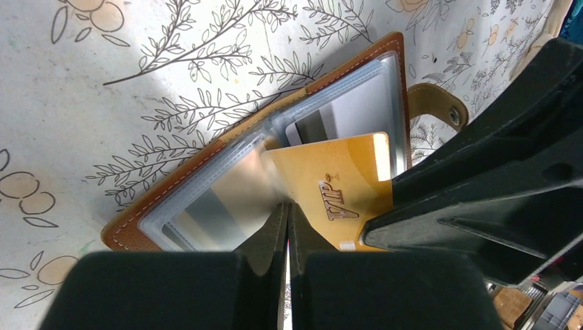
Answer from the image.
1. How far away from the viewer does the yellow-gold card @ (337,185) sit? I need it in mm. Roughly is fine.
Its depth is about 137 millimeters.
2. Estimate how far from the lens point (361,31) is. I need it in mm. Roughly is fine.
148 millimeters.
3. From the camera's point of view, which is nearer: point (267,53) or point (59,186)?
Going with point (59,186).
